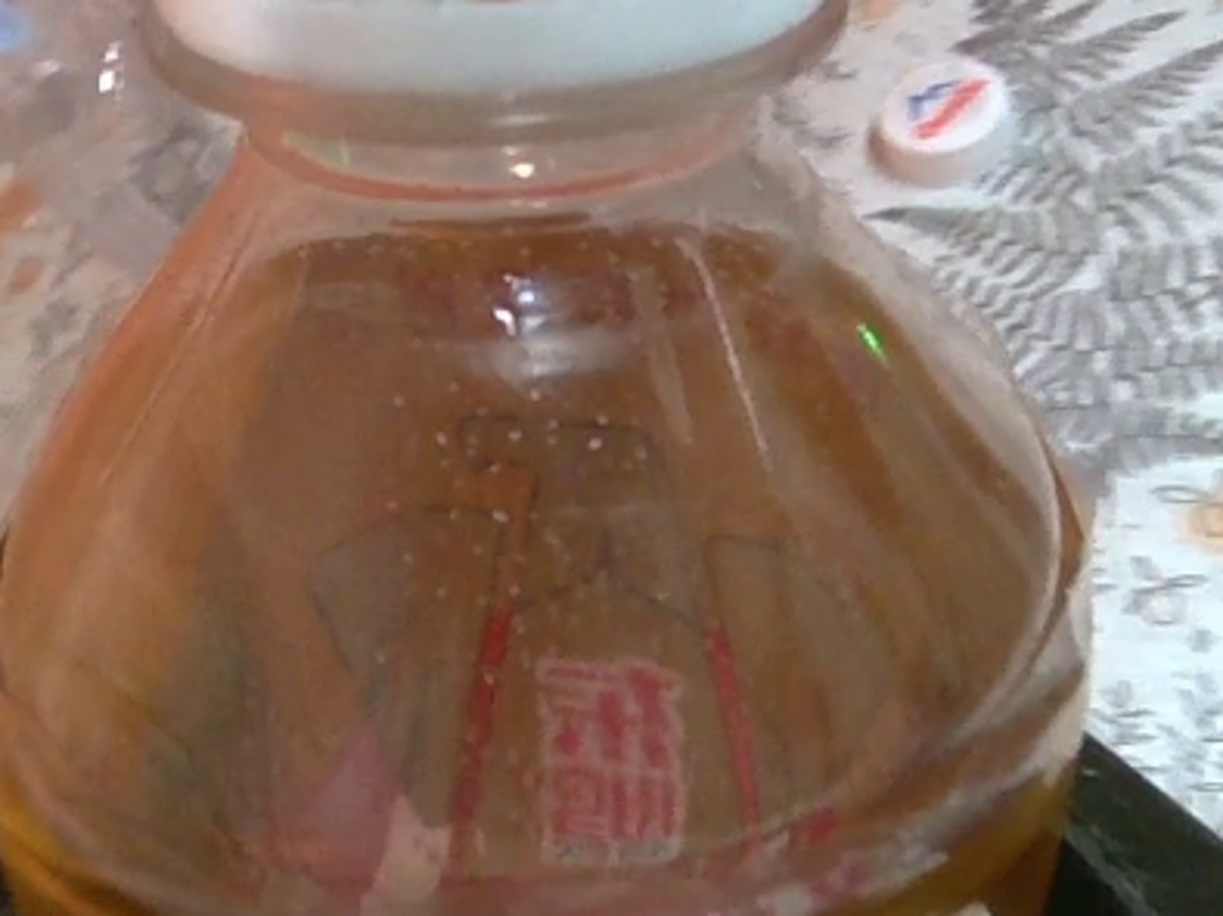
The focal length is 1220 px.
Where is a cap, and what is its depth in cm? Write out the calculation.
Position in the image: (948, 110)
Edge pixels: (876, 122), (1013, 122)
Span in pixels = 1013 - 876 = 137 px
True span ~ 3.2 cm
Depth = focal length * true span / span in pixels = 1220 * 3.2 / 137 = 28.5 cm
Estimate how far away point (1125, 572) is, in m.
0.221
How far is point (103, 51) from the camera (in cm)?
34.6
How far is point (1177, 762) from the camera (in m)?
0.199
